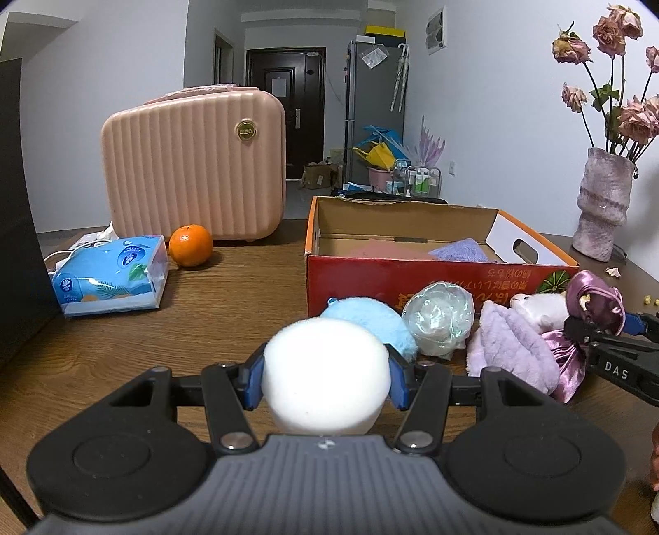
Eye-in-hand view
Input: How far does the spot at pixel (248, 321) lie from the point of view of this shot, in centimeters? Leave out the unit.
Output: 30.5
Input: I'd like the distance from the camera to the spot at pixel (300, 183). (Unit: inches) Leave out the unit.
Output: 172.6
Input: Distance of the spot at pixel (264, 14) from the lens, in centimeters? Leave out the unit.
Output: 312.3
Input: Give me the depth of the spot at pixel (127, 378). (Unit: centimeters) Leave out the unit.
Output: 21.8
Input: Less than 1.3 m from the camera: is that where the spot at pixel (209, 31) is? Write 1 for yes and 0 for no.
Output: 0
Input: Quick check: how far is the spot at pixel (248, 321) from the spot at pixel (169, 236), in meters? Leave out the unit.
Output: 0.254
